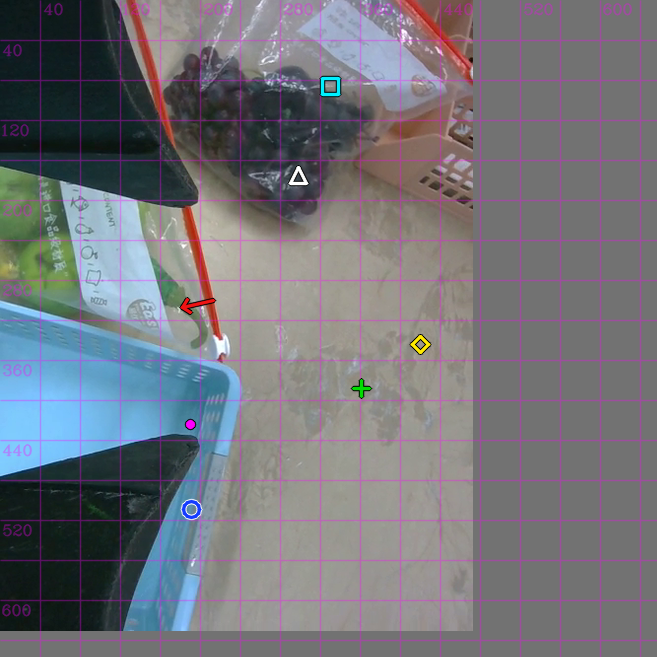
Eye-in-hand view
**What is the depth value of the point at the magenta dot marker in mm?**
About 358 mm.

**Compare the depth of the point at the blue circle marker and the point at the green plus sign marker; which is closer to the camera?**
The point at the blue circle marker.

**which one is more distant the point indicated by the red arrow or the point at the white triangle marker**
The point at the white triangle marker.

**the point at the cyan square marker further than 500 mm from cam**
No.

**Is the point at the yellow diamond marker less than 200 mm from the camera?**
No.

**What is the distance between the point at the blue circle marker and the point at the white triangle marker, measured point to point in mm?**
About 323 mm.

